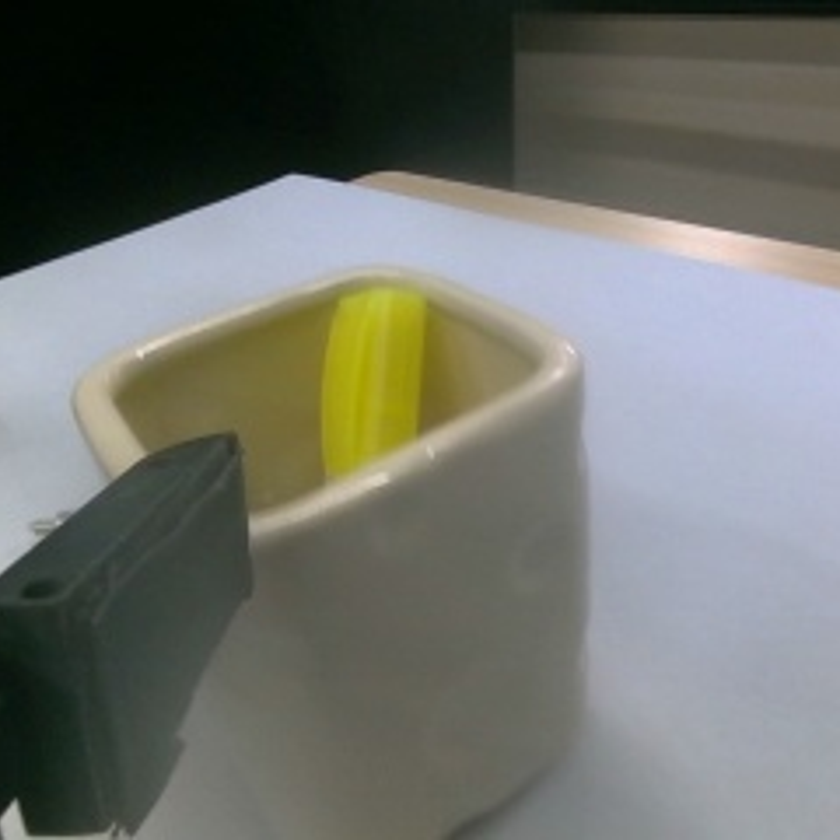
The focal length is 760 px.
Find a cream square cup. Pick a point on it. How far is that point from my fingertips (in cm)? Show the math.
Where the fingertips would meet: at (556, 463), depth ≈ 11.2 cm
Cream square cup: at (397, 677), depth ≈ 13.1 cm
Ahead = object depth - fingertip depth = 13.1 - 11.2 = 1.9 cm
Right of the fingertips ≈ -2.6 cm
Down from the fingertips ≈ 3.8 cm
Total distance = √(ahead² + right² + down²) = √(1.9² + (-2.6)² + 3.8²) = 5.0 cm
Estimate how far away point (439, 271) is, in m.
0.452
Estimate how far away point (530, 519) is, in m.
0.135
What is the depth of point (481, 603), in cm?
13.5
